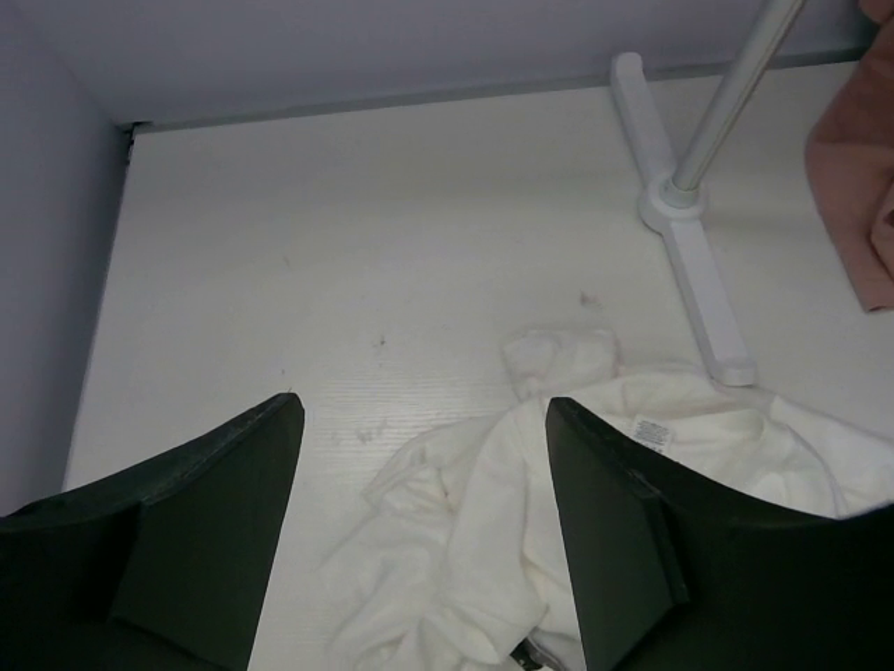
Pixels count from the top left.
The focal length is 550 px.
1. Estimate depth: the t-shirt at (x=489, y=517). I need it in centimetres.
38.9 centimetres
2. By how much, and which way, is the t-shirt at (x=489, y=517) off to the side of the gripper? I need it in centimetres.
3.9 centimetres right
